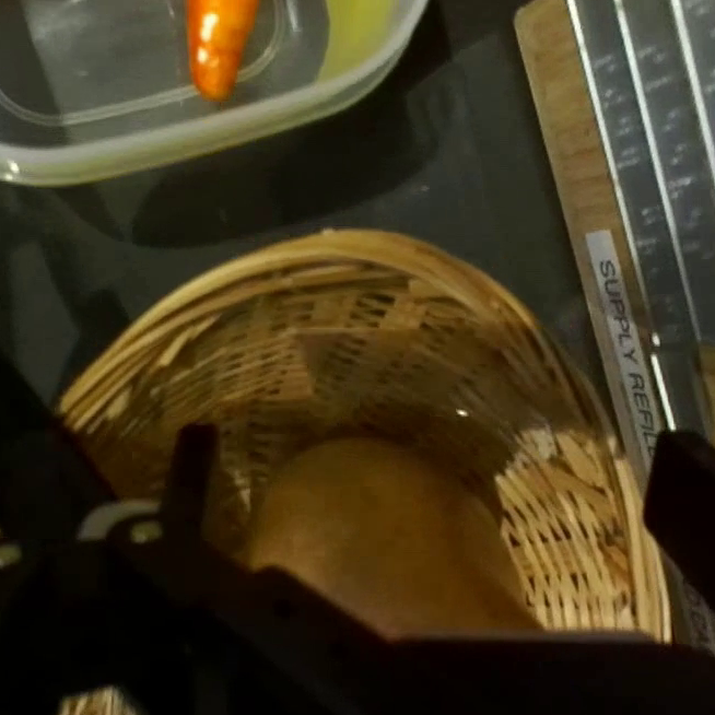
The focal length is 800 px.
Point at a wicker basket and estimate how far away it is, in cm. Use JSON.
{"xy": [346, 332], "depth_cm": 18.2}
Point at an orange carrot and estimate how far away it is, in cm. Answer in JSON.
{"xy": [209, 32], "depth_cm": 19.3}
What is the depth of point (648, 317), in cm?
21.3
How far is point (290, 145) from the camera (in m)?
0.224
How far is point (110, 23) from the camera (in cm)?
20.9
